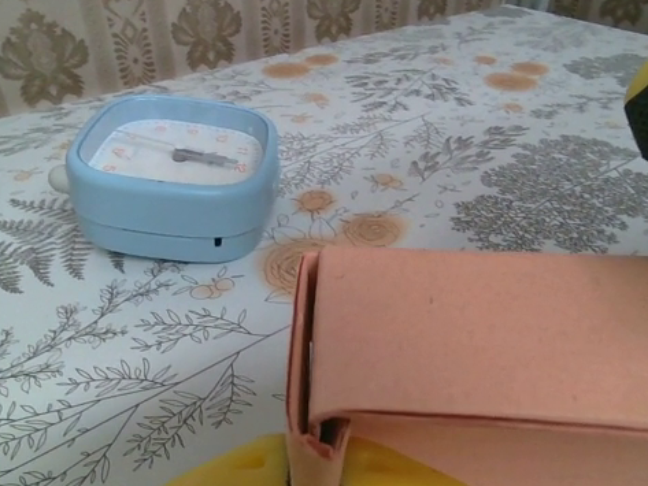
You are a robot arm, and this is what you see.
Which has more distance from the camera: point (170,147) or the pink paper box at pixel (517,338)? Point (170,147)
How far away does point (465,11) sit from the point where this was shot? Approx. 26.2 inches
Does point (587,169) appear deeper in the image than point (113,34)? Nope
